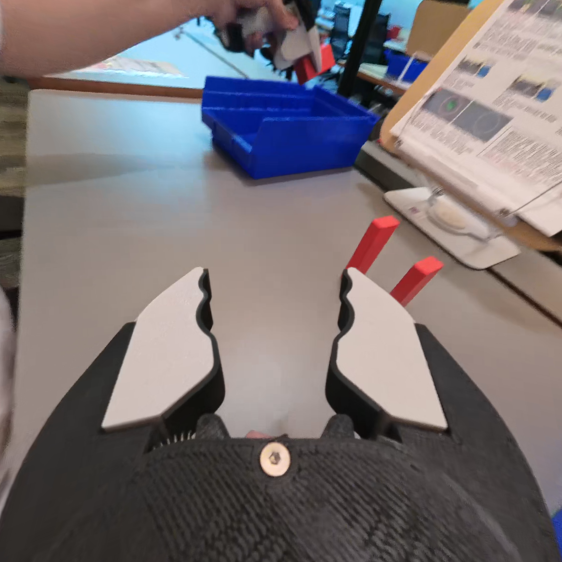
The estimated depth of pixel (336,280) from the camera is 33.2 cm.
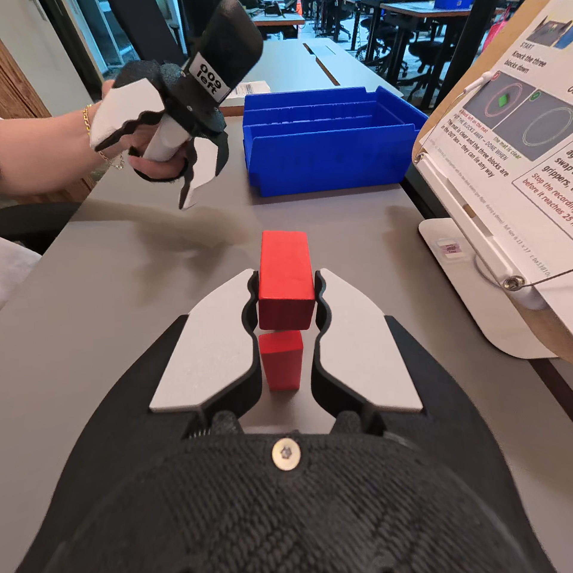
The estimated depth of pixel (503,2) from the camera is 338.7 cm.
